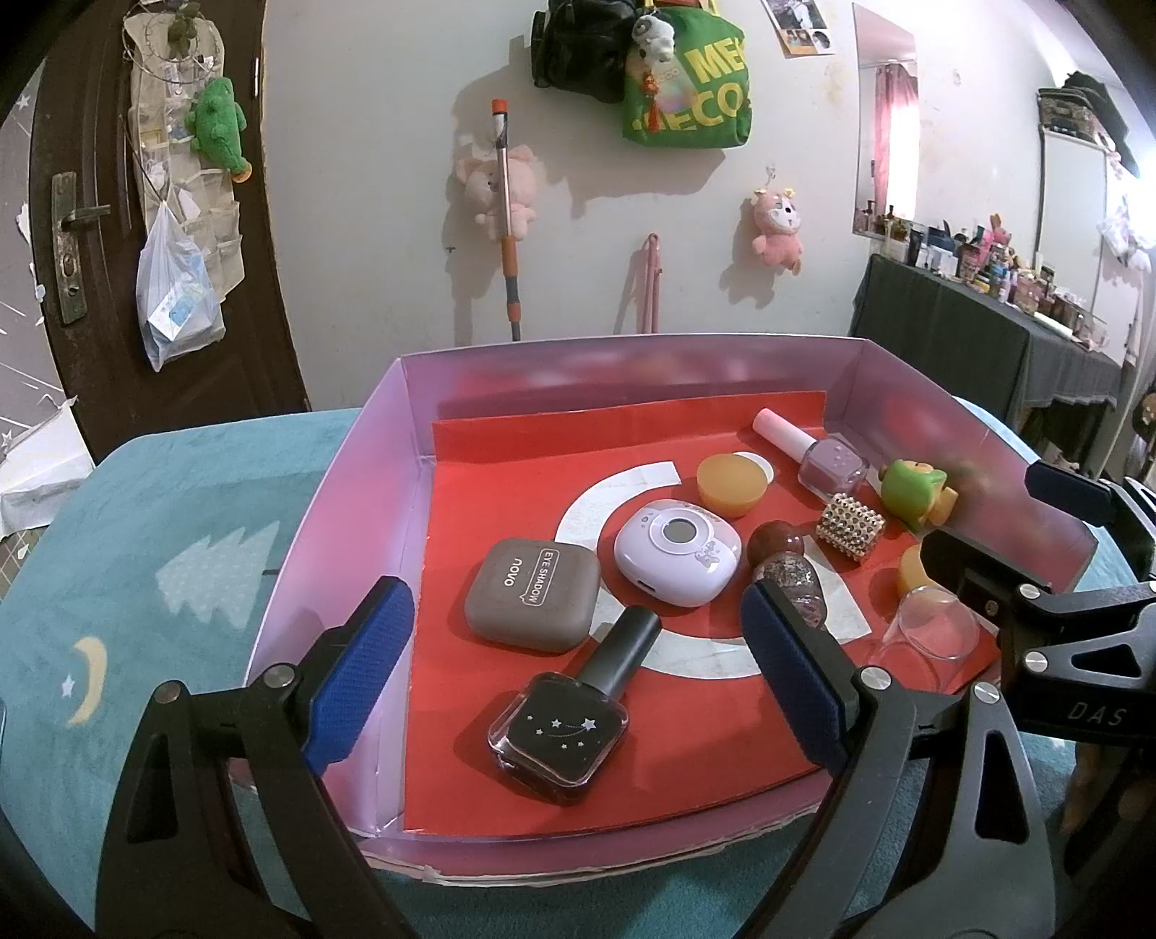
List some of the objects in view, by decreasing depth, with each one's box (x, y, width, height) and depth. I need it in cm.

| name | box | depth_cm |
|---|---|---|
| pink plush toy | [752, 189, 51, 86] | 97.6 |
| pink plush toy | [455, 145, 82, 96] | 89.2 |
| purple nail polish bottle | [753, 409, 115, 92] | 21.6 |
| green yellow toy | [880, 460, 78, 69] | 18.5 |
| silver beaded cube | [815, 494, 70, 68] | 17.8 |
| white oval electronic device | [614, 499, 128, 109] | 16.9 |
| pink box | [246, 334, 850, 551] | 16.7 |
| brown eye shadow case | [465, 538, 135, 114] | 16.0 |
| black nail polish bottle | [488, 606, 174, 198] | 11.0 |

